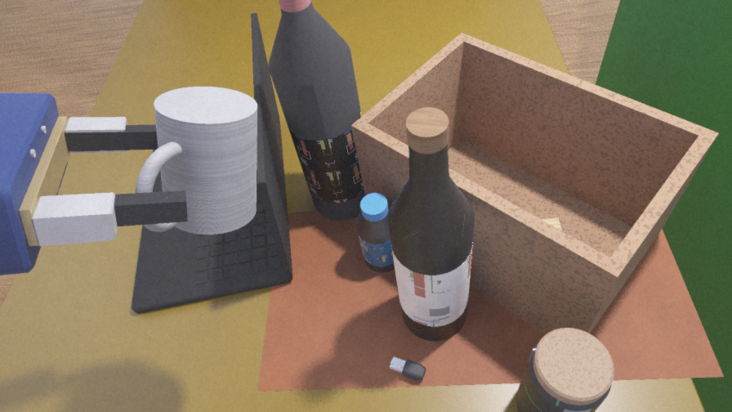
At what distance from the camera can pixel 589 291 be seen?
45.0 centimetres

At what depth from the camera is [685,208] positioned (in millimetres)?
1051

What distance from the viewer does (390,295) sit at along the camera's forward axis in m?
0.614

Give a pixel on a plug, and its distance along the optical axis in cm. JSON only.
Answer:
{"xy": [408, 369], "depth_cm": 54.3}

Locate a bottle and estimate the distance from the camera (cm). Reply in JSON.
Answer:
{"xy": [431, 234], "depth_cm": 41.6}

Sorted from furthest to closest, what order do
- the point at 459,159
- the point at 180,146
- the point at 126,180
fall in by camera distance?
the point at 126,180
the point at 459,159
the point at 180,146

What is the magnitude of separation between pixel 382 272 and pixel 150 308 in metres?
0.292

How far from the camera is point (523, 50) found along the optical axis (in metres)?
0.861

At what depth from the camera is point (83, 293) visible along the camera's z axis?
670mm

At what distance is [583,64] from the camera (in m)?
2.045

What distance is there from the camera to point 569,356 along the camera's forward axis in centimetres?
42.0

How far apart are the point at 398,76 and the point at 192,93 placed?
1.805 ft

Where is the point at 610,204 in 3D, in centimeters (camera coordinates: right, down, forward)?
(30.2, -0.2, 62.8)

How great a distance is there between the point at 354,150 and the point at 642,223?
1.020 ft

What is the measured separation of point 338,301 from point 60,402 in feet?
1.105

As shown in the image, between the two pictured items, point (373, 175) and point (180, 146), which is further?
point (373, 175)

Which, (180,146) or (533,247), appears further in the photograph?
(533,247)

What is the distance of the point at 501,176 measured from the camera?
27.50 inches

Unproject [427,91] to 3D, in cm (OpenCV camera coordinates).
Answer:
(7.5, -13.9, 61.4)
